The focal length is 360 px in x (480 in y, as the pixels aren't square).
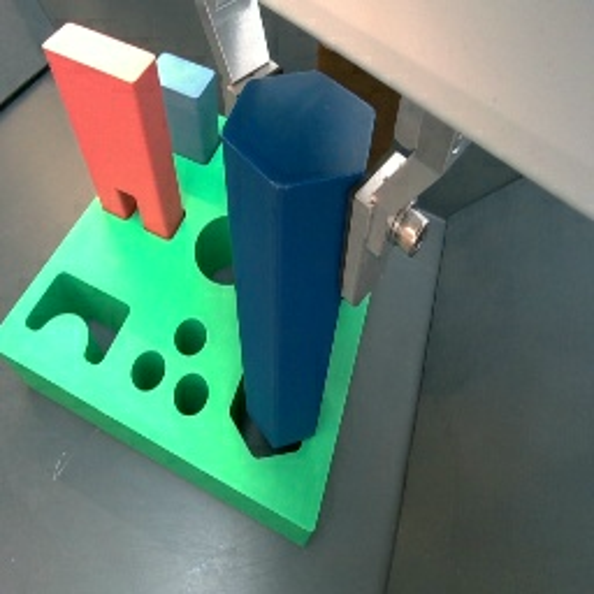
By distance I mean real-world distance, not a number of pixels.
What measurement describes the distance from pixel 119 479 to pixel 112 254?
0.405 ft

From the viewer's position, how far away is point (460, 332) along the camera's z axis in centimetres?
29.3

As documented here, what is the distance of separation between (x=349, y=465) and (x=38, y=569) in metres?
0.211

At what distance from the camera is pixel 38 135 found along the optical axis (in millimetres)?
392

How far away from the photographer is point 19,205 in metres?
0.350

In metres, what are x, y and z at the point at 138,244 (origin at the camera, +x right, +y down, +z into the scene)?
(-0.117, -0.030, 0.278)

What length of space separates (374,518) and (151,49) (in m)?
0.433

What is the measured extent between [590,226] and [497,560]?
0.625 ft

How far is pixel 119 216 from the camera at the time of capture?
288 mm

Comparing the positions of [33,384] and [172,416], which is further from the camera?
[33,384]

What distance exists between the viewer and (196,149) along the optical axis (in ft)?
1.019

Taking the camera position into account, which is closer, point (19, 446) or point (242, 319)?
point (242, 319)

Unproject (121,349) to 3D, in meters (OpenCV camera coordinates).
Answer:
(-0.112, 0.026, 0.241)

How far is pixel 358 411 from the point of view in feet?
0.941

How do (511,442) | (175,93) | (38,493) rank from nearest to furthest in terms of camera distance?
(511,442)
(38,493)
(175,93)

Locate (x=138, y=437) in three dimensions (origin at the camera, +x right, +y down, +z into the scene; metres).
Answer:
(-0.097, 0.067, 0.229)

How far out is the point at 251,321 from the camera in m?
0.168

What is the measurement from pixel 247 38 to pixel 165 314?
6.20 inches

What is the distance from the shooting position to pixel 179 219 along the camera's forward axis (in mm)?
289

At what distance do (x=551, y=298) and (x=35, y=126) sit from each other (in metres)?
0.509

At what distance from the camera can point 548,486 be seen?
0.651 ft

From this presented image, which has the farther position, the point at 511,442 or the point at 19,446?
the point at 19,446

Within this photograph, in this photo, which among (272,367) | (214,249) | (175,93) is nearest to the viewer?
(272,367)
